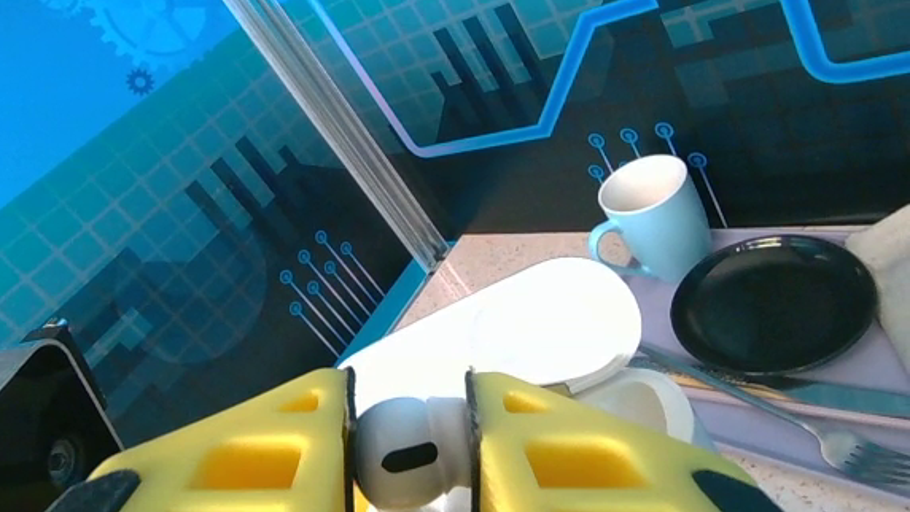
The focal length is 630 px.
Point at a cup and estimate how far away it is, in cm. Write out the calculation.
Location: (649, 201)
Endpoints: (645, 276), (662, 154)
Size in pixels = √((662 - 645)² + (276 - 154)²) = 123 px
Actual size ≈ 11.9 cm
Depth = focal length · actual size / size in pixels = 630 · 11.9 / 123 = 61.0 cm
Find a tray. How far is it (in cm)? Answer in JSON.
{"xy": [748, 431], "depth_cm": 44.4}
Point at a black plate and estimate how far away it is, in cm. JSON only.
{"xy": [773, 304], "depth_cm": 50.6}
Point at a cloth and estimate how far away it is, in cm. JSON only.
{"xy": [880, 247], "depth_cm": 47.9}
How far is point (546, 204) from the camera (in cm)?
76.0
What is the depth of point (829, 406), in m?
0.422
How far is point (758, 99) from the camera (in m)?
0.525
